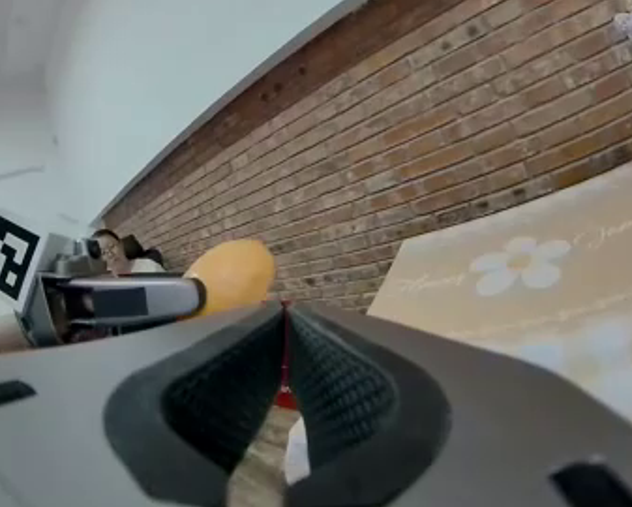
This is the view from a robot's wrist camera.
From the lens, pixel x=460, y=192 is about 0.82 metres away.
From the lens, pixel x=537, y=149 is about 0.66 metres away.
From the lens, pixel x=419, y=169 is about 0.84 metres away.
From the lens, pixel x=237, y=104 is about 1.04 metres away.
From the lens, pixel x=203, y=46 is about 0.82 metres away.
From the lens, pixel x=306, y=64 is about 0.83 metres away.
